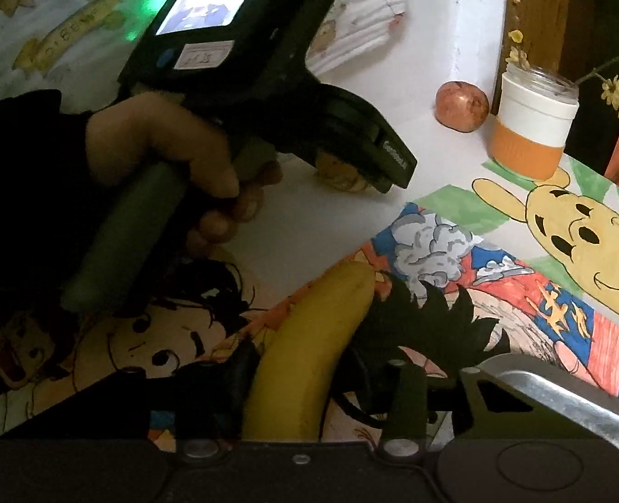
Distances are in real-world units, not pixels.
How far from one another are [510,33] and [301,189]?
0.886ft

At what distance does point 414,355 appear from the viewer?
0.165 meters

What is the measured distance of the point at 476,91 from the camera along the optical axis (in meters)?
0.331

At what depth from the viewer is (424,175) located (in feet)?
0.955

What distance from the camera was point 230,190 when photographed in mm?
131

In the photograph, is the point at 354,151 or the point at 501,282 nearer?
the point at 354,151

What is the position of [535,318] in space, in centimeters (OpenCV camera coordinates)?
(13.4, 3.8, 16.7)

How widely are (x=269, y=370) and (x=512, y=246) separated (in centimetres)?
20.5

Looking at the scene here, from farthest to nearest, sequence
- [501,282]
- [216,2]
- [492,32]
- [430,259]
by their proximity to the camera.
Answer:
[492,32], [430,259], [501,282], [216,2]

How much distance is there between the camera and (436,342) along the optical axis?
0.170 m

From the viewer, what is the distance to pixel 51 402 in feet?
0.453

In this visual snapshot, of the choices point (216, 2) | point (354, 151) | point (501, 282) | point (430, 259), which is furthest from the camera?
point (430, 259)

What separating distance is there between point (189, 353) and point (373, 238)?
0.139 m

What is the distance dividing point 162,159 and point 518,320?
200 mm

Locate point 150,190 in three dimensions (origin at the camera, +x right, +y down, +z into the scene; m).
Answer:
(-0.059, -0.023, 0.117)

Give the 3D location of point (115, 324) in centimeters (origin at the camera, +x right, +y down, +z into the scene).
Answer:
(-11.8, 4.4, 18.0)

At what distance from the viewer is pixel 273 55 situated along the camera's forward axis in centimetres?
10.0

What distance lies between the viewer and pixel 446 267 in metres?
0.206

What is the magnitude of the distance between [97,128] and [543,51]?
0.426 metres

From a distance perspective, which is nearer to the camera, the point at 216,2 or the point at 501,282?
the point at 216,2

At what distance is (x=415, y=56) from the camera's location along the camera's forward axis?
33.4 centimetres

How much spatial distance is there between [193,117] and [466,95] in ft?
1.095

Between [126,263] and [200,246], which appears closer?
[126,263]
